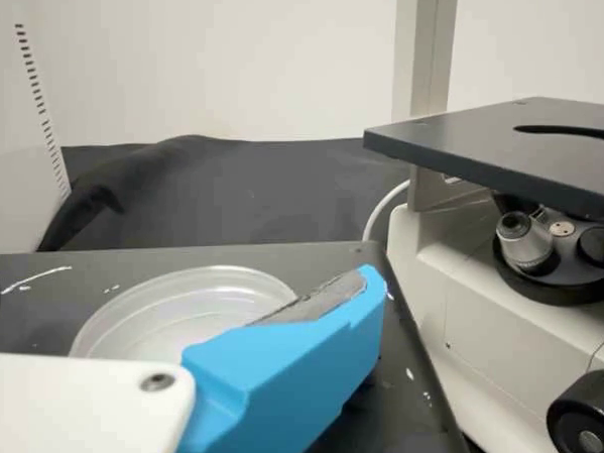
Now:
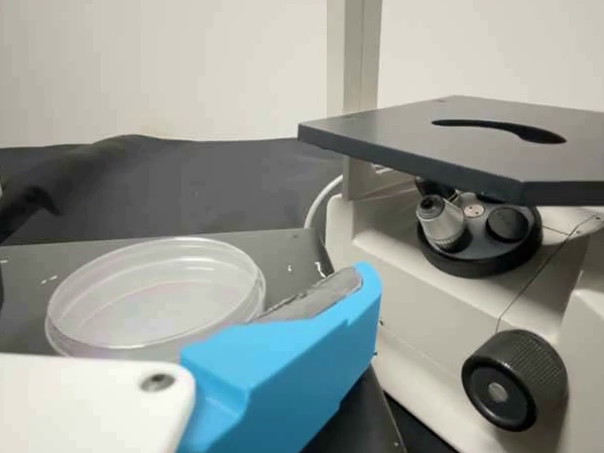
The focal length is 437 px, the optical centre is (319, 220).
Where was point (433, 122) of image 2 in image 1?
[514, 128]
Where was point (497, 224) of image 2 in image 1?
[590, 246]
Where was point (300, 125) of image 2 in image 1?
[366, 132]
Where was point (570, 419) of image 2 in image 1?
out of view
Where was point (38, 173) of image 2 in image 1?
[105, 172]
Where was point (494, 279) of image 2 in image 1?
[586, 309]
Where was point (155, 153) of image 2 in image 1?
[213, 154]
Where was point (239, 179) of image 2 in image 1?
[294, 181]
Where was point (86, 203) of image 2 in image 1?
[148, 202]
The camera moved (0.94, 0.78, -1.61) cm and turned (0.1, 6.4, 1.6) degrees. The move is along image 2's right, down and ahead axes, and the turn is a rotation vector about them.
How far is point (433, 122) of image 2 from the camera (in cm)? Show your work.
Same point in image 1: (514, 128)
Lens distortion: small
With the camera's turn undone = (514, 128) rotated by (-0.1, -6.4, -1.6) degrees = (455, 128)
Disparity in x = 455 − 433 = 22 px
Pixels from centre = 455 − 319 = 136 px
Depth = (focal length × move right − pixels from centre × move ahead) / disparity = (437 × 0.94 − 136 × (-1.61)) / 22 = (410.78 − (-218.96)) / 22 = 629.74 / 22 = 28.6 cm
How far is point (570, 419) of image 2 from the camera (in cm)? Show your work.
Same point in image 1: out of view, so can't triangulate
Depth ≈ 22.0 cm
